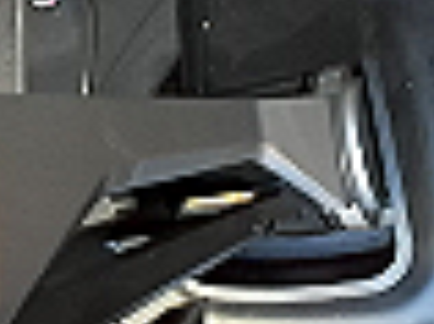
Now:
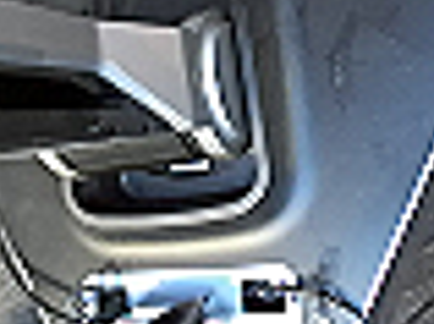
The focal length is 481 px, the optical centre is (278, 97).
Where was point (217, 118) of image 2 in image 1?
[358, 187]
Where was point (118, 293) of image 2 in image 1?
out of view
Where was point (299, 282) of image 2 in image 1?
out of view
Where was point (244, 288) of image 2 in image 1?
out of view
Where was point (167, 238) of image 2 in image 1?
[289, 312]
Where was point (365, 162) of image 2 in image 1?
out of view
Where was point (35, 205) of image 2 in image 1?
hidden
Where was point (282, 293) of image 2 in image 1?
out of view
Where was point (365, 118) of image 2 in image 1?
out of view
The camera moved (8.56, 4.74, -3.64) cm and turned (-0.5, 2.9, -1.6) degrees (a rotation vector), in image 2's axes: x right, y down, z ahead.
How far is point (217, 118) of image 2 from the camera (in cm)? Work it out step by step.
Match in image 1: (358, 187)
Lens distortion: small
With the camera's turn undone = (358, 187) rotated by (0.5, -2.9, 1.6) degrees = (331, 184)
Parallax in x = 331 - 217 = 114 px
Pixels from centre = 331 - 278 = 53 px
Depth = (focal length × move right - pixels from centre × move ahead) / parallax = (481 × 8.56 - 53 × (-3.64)) / 114 = (4117.36 - (-192.92)) / 114 = 4310.28 / 114 = 37.8 cm
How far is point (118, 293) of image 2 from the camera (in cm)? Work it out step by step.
Match in image 1: out of view, so can't triangulate
Depth by eye ≈ 45.5 cm
